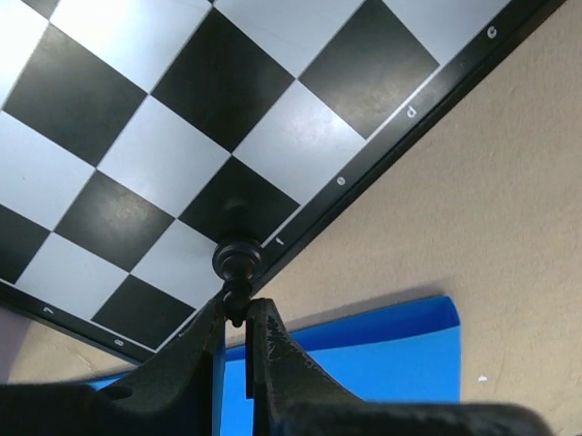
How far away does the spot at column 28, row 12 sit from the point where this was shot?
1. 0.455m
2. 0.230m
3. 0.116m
3
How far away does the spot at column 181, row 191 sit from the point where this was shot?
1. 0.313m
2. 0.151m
2
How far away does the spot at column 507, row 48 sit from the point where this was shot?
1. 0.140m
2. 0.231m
1
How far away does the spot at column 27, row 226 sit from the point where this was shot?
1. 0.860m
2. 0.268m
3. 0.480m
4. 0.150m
4
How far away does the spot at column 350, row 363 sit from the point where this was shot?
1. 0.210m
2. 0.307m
1
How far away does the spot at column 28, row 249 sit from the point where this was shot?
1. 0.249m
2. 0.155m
2
